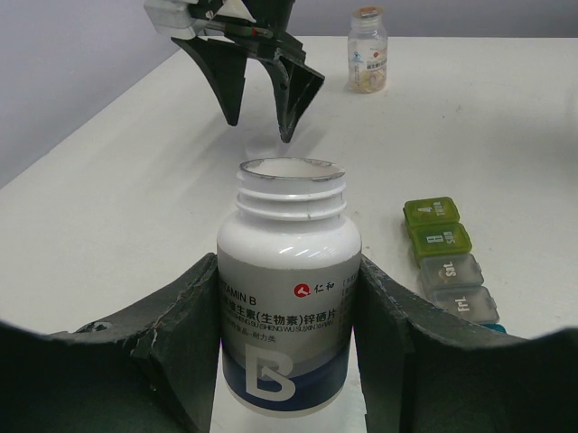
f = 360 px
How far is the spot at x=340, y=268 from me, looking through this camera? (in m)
Roughly 0.110 m.
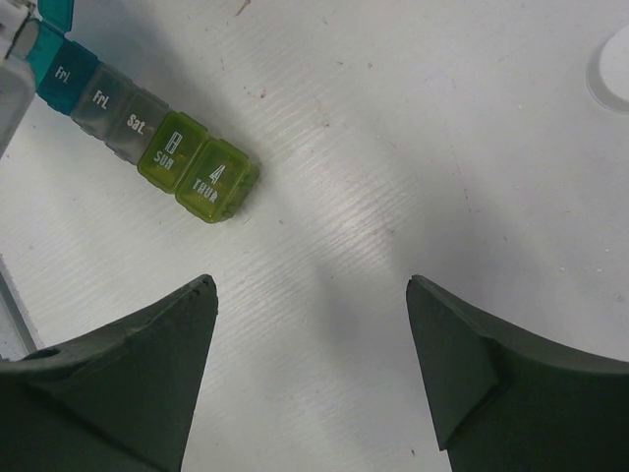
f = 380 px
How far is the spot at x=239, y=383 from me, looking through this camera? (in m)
Roughly 0.221 m.
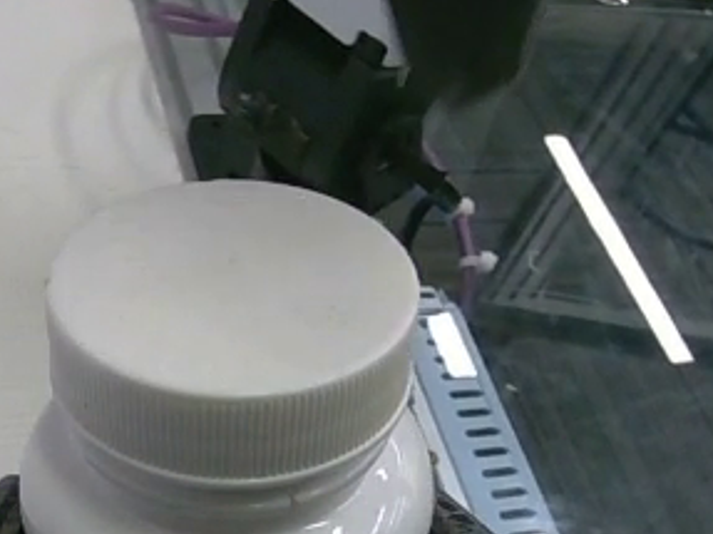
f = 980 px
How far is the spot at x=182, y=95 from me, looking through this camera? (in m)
Roughly 0.567 m.
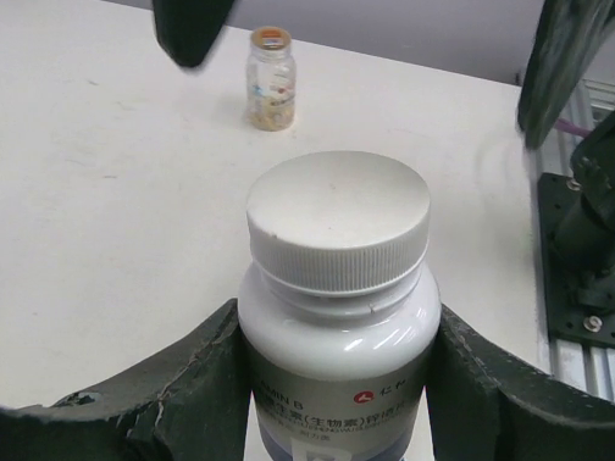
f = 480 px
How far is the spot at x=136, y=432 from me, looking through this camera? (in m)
Roughly 0.064 m.
